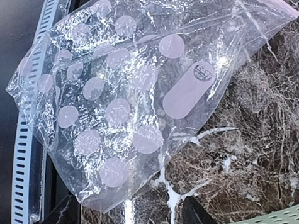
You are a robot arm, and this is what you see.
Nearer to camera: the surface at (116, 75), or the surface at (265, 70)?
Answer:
The surface at (265, 70)
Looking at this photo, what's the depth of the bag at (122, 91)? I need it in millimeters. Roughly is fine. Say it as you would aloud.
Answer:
Two hundred fifty-six millimetres
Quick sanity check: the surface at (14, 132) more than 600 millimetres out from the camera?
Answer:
No
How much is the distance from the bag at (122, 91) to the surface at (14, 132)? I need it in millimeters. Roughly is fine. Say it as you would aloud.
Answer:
One hundred ninety millimetres
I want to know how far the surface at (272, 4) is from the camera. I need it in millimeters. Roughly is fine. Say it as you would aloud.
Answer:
Two hundred thirty-five millimetres
